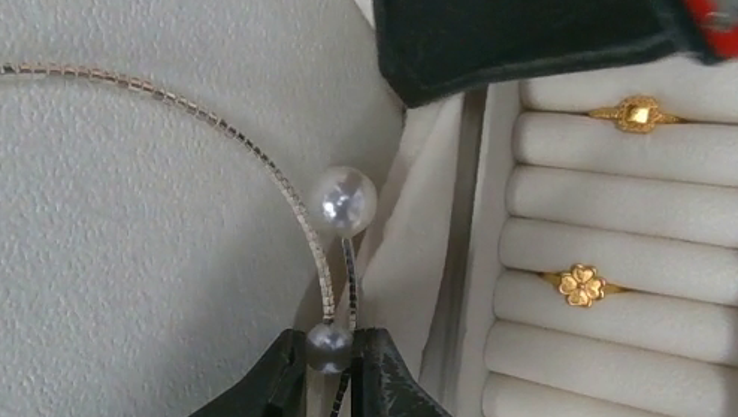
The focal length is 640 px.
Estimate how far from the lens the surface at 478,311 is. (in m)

Approx. 0.165m

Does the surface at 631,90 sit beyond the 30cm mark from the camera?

No

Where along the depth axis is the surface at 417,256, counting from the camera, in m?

Approx. 0.159m

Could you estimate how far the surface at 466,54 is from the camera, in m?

Approx. 0.121m

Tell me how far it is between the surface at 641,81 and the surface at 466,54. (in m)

Approx. 0.044m

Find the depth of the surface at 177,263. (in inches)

Approx. 5.2in

